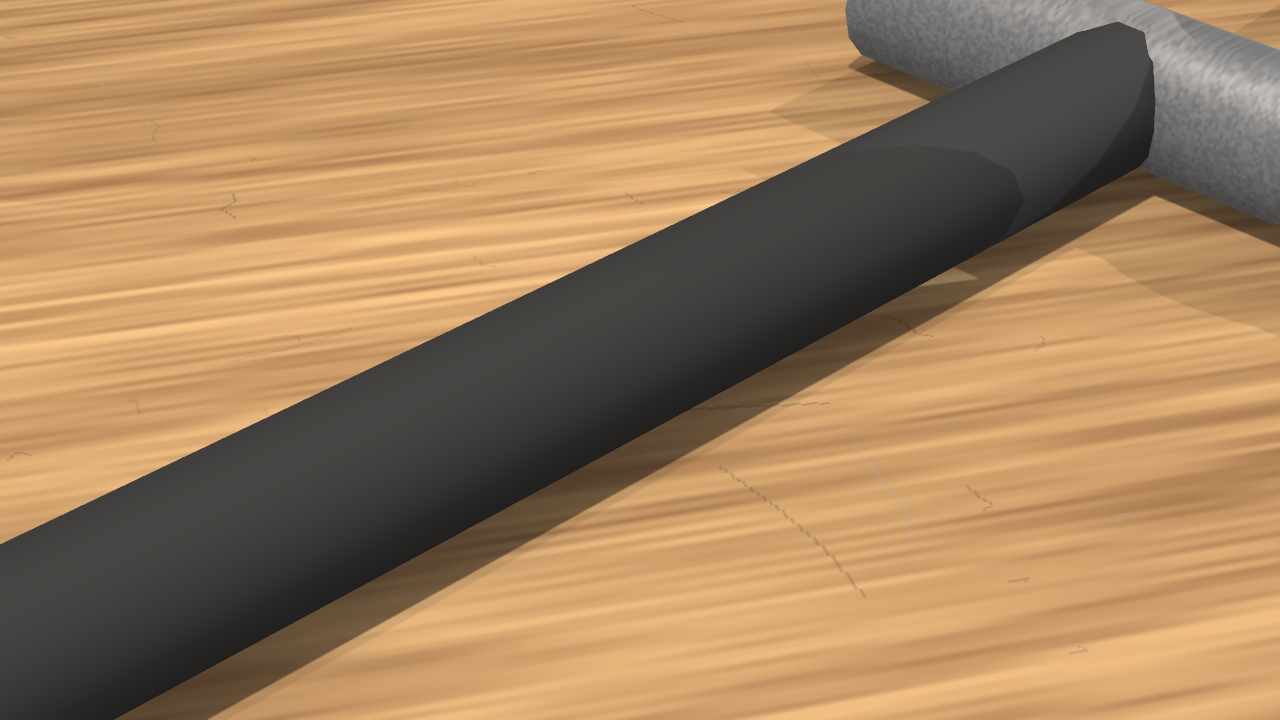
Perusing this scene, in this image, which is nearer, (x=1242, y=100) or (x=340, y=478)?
(x=340, y=478)

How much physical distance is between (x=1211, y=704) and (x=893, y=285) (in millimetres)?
93

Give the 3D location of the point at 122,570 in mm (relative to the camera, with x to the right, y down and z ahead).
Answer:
(-61, 25, 309)

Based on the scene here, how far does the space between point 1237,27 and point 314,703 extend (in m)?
0.26

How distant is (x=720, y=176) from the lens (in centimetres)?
44.5

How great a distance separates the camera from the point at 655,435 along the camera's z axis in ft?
1.24

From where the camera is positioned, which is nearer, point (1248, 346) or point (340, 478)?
point (340, 478)

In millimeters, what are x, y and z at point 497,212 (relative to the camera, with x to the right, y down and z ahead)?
(-24, -24, 433)

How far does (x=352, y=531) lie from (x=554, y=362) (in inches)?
1.54

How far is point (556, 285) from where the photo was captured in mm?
365

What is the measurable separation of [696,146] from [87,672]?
183 millimetres

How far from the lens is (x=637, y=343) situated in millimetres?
359

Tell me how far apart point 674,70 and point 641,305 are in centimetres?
12.7

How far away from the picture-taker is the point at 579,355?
1.158 feet

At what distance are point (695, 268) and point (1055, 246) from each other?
3.24 inches

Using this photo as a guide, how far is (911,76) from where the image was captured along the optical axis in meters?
0.48

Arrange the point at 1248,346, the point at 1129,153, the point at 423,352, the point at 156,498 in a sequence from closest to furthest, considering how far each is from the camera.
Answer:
1. the point at 156,498
2. the point at 423,352
3. the point at 1248,346
4. the point at 1129,153

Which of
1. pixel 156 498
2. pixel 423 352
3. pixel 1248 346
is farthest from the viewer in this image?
pixel 1248 346

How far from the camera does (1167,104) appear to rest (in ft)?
1.41

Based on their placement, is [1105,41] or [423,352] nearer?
[423,352]

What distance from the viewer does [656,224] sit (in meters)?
0.43

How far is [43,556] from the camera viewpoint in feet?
1.01

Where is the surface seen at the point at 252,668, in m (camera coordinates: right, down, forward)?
(-0.049, 0.039, 0.331)
